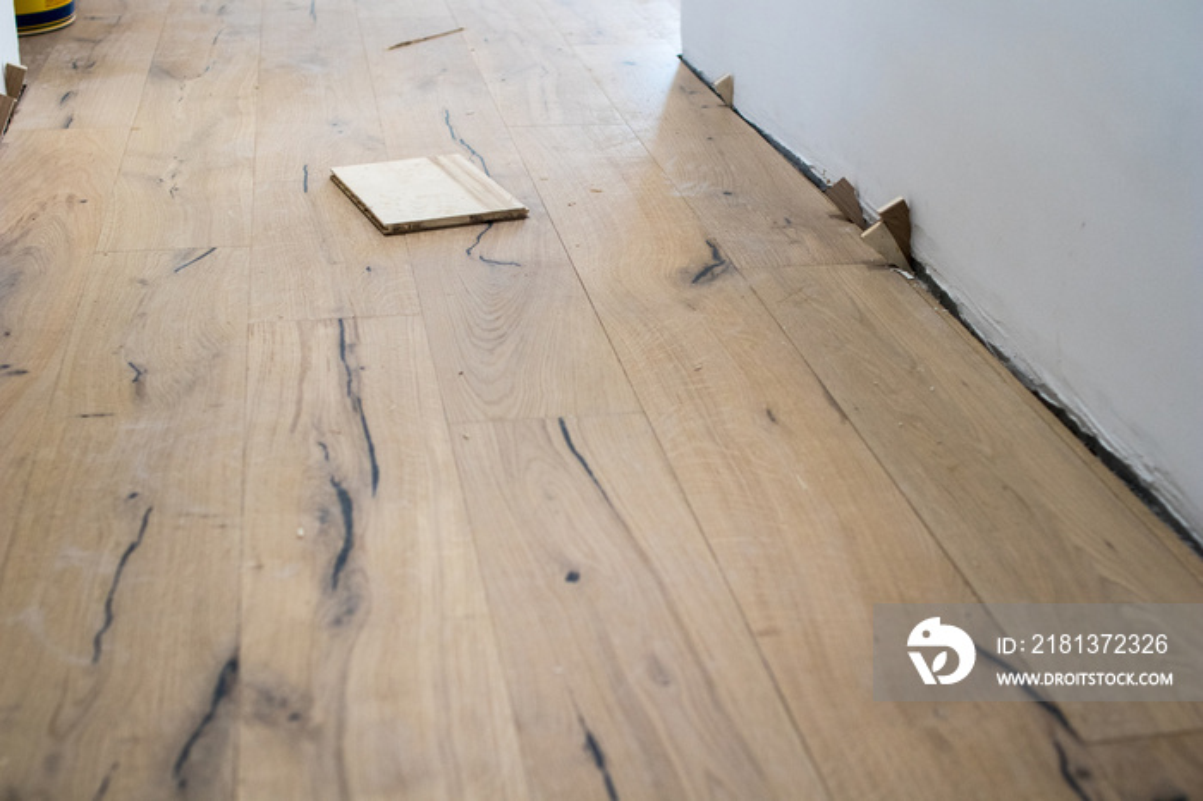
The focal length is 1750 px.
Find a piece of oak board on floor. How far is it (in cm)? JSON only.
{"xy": [425, 193], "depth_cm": 241.3}
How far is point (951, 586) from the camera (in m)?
1.726
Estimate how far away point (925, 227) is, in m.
2.242
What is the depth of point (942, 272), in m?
2.198
